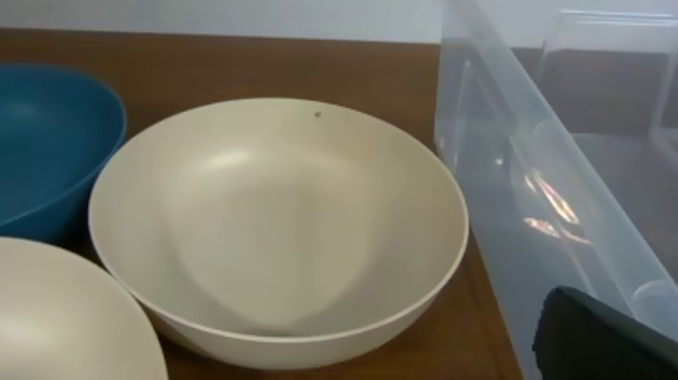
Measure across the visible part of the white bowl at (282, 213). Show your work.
Real span ≈ 18.4 cm
Edge pixels: (92, 234), (467, 234)
Span in pixels = 467 - 92 = 375 px
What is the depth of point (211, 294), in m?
0.32
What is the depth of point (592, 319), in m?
0.08
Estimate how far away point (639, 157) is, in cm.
42.8
